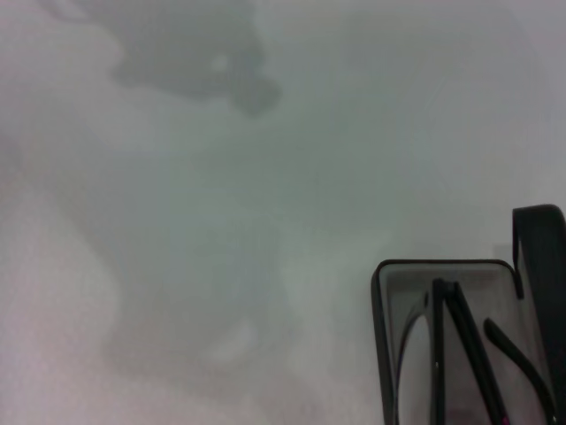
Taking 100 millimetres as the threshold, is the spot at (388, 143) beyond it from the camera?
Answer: yes
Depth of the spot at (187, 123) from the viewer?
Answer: 29.8 centimetres
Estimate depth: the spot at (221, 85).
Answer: 31.1 centimetres
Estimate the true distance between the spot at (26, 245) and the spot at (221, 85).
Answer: 13.5 centimetres
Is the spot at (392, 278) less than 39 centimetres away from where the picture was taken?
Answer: yes
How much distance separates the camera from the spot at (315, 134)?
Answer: 30.2 centimetres
